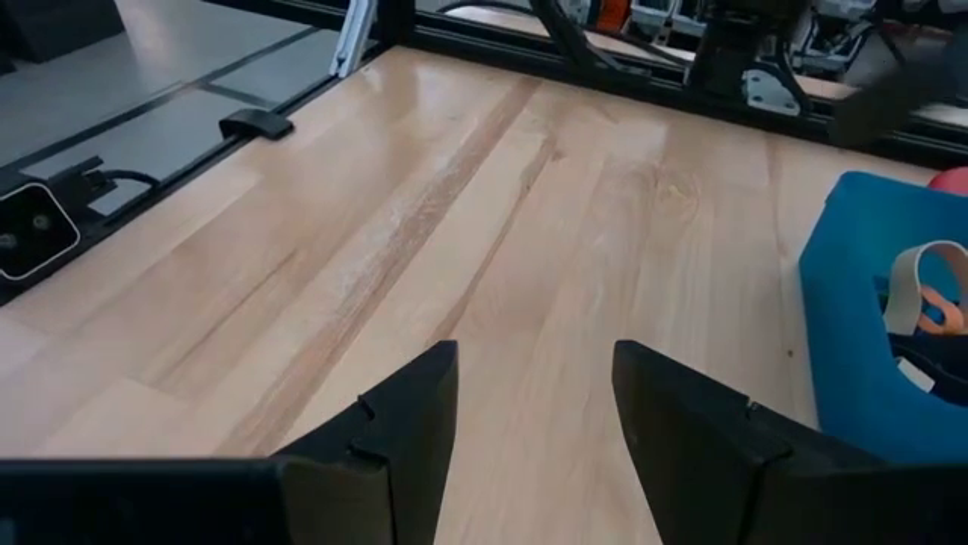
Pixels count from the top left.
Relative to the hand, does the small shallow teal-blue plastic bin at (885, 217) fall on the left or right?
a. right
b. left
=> a. right
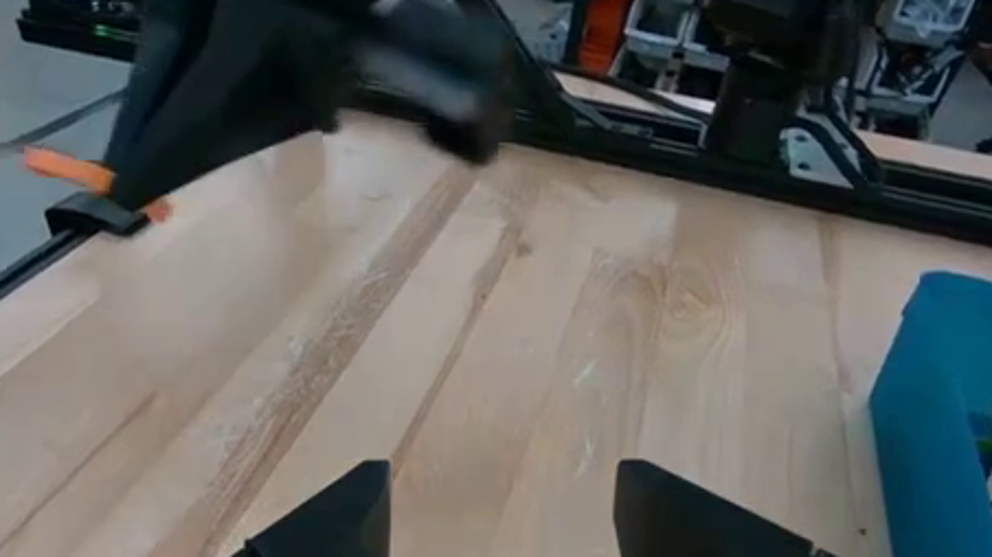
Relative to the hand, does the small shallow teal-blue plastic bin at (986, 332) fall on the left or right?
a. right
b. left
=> a. right
